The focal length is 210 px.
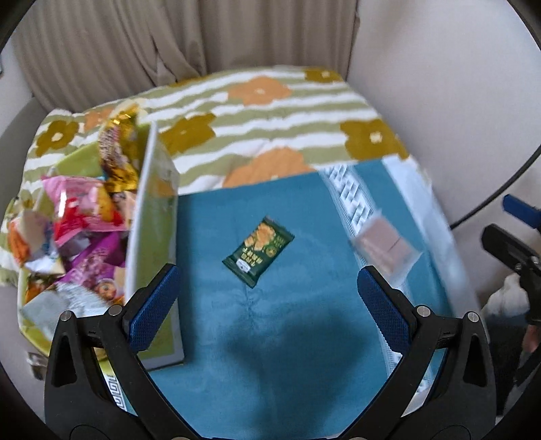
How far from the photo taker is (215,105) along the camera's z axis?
2.533 ft

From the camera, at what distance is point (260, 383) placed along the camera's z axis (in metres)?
0.18

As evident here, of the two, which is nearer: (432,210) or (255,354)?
(255,354)

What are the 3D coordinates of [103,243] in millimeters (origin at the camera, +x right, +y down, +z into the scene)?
(-202, 44, 191)

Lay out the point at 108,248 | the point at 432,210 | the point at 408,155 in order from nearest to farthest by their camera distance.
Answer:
the point at 108,248 < the point at 432,210 < the point at 408,155

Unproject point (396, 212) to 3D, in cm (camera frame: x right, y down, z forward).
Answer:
(21.5, 0.9, 30.7)

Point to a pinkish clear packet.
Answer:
[385,245]

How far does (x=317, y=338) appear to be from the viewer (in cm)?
21.4

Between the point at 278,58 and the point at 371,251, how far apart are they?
1256 millimetres

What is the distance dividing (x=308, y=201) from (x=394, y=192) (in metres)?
0.17

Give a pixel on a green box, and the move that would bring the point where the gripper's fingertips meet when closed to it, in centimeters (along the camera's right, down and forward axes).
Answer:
(152, 217), offset (-12.5, -2.4, 6.7)

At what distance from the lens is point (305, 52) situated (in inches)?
40.57

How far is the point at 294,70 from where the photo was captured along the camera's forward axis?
958mm

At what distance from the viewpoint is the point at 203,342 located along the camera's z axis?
20.7cm

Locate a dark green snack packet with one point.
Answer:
(259,249)

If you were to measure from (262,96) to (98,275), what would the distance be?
85.8cm

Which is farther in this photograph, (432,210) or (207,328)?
(432,210)

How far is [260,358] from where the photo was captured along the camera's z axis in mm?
200

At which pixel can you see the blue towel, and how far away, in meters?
(287, 338), 0.214 meters

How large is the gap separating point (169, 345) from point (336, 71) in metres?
1.46

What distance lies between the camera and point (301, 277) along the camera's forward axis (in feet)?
0.84
